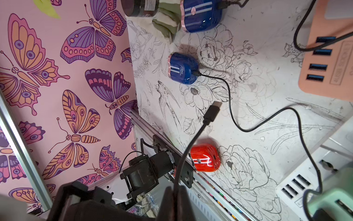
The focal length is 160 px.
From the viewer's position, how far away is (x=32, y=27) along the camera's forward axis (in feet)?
1.47

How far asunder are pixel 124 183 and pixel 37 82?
411 millimetres

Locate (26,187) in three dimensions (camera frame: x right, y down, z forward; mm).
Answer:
(-551, 264, 580)

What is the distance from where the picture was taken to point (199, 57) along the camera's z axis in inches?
11.77

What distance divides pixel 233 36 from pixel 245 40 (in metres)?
0.02

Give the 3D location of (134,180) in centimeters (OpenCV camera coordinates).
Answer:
(-10.9, 16.8, 40.9)

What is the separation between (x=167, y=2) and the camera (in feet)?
1.03

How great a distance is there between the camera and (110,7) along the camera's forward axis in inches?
21.48

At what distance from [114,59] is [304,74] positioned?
608 mm

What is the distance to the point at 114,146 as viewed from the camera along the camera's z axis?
744 millimetres

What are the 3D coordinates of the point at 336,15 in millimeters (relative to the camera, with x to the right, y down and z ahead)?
(130, -72, 127)

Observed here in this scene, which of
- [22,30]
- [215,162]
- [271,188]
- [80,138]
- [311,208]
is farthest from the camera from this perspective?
[80,138]

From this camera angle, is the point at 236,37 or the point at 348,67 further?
the point at 236,37

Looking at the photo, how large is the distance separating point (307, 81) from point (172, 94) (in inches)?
11.40

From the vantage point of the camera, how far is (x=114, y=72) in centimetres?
62.8

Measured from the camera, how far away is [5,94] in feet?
1.51

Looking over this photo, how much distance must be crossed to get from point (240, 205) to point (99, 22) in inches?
25.70

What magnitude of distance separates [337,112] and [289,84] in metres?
0.05

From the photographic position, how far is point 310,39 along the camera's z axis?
14.4 centimetres

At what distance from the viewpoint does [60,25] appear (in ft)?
1.59

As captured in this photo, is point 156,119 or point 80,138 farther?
point 80,138

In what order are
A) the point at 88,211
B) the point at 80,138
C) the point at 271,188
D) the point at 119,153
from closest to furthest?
the point at 88,211, the point at 271,188, the point at 80,138, the point at 119,153

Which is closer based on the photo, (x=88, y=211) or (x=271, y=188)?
(x=88, y=211)
